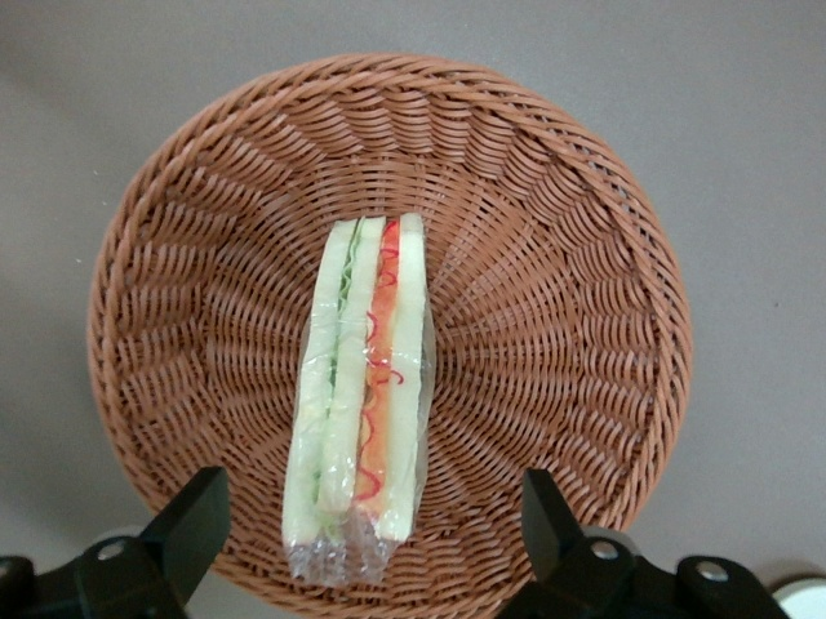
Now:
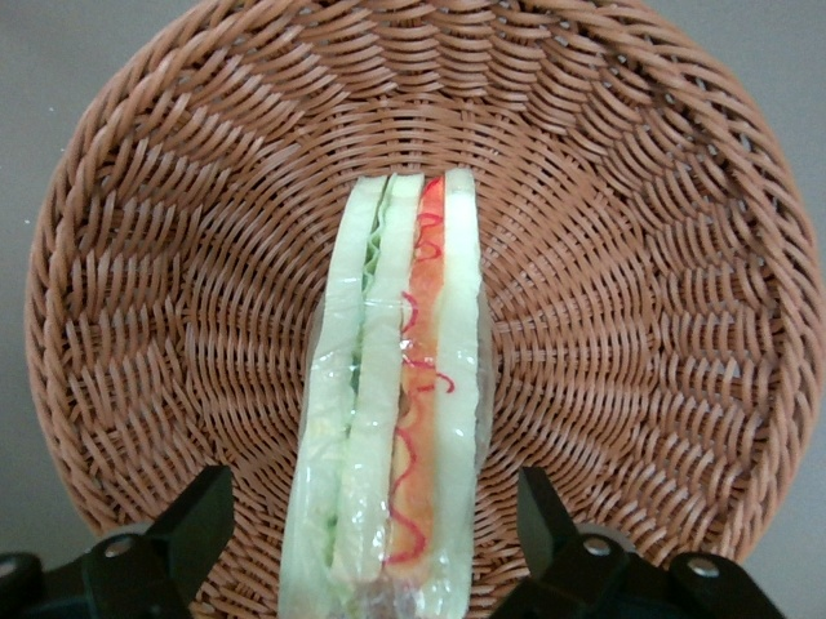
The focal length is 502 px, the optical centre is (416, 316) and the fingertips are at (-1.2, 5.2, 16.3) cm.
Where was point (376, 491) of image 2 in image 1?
[345, 452]
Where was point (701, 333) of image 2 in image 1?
[609, 331]
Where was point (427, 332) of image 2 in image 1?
[384, 341]
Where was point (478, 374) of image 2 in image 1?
[421, 370]
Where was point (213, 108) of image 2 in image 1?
[222, 175]
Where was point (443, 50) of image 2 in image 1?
[395, 124]
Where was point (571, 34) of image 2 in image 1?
[485, 115]
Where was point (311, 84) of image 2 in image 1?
[296, 151]
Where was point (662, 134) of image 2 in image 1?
[562, 183]
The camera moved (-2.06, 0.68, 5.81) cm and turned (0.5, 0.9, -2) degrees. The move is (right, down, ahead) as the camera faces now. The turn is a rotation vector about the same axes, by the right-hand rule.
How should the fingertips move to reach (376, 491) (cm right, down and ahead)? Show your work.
Same point in image 1: (345, 452)
Lens distortion: small
Without the rotation = (345, 452) rotated by (-0.5, -0.9, 2) degrees = (332, 454)
Disparity in x = 332 − 376 = -44 px
Pixels from centre = 332 − 416 = -84 px
Depth = (focal length × move right − pixels from centre × move ahead) / disparity = (502 × (-2.06) − (-84) × 5.81) / (-44) = (-1034.12 − (-488.04)) / (-44) = -546.08 / (-44) = 12.4 cm
Right of the camera = (x − centre x) × depth / focal length = (376 − 416) × 12.4 / 502 = -1.0 cm
Down from the camera = (y − centre y) × depth / focal length = (491 − 316) × 12.4 / 502 = 4.3 cm
Offset = (right, down, depth) − fingertips = (-1.0, 4.3, 12.4) − (-1.2, 5.2, 16.3) = (0.2, -0.9, -3.9) cm
Between the fingers? maybe
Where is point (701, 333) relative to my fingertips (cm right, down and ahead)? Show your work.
Same point in image 1: (609, 331)
Lens distortion: small
Without the rotation = (609, 331) rotated by (-0.5, -0.9, 2) degrees = (599, 342)
Disparity in x = 599 − 701 = -102 px
Pixels from centre = 599 − 416 = 183 px
Depth = (focal length × move right − pixels from centre × move ahead) / disparity = (502 × (-2.06) − 183 × 5.81) / (-102) = (-1034.12 − 1063.23) / (-102) = -2097.35 / (-102) = 20.6 cm
Right of the camera = (x − centre x) × depth / focal length = (701 − 416) × 20.6 / 502 = 11.7 cm
Down from the camera = (y − centre y) × depth / focal length = (333 − 316) × 20.6 / 502 = 0.7 cm
Offset = (right, down, depth) − fingertips = (11.7, 0.7, 20.6) − (-1.2, 5.2, 16.3) = (12.9, -4.5, 4.3) cm
Between the fingers? no
